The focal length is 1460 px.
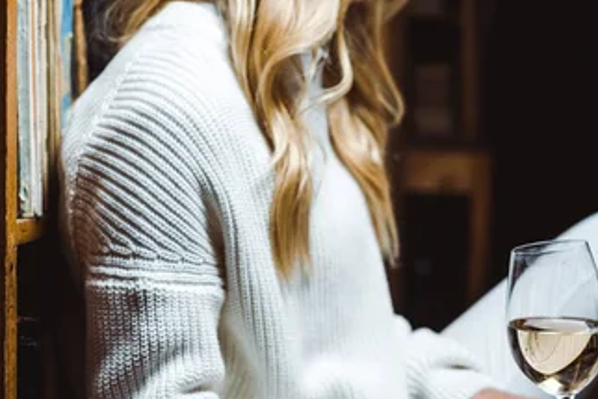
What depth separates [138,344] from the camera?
3.85ft

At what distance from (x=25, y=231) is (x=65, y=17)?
24cm

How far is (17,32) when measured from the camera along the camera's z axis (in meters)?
1.19

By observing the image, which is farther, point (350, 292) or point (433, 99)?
point (433, 99)

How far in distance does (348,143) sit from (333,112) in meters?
0.05

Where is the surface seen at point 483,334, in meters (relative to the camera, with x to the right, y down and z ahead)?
(0.21, 0.15, 1.66)

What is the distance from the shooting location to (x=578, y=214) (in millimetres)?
5301

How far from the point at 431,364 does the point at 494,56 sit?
4042 mm

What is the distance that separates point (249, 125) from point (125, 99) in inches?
4.5

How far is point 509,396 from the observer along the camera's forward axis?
59.9 inches

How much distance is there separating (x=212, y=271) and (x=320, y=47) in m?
0.30

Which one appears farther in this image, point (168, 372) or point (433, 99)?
point (433, 99)

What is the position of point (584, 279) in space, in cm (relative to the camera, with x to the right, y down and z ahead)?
(23, 6, 117)

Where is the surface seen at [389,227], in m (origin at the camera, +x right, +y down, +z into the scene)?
(0.10, 0.03, 1.55)

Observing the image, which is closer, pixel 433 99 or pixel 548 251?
pixel 548 251

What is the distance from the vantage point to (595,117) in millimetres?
5468

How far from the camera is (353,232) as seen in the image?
1.36 metres

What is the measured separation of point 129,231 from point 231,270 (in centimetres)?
10

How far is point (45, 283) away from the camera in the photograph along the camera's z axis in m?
1.38

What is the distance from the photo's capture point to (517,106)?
5480mm

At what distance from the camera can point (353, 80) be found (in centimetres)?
160
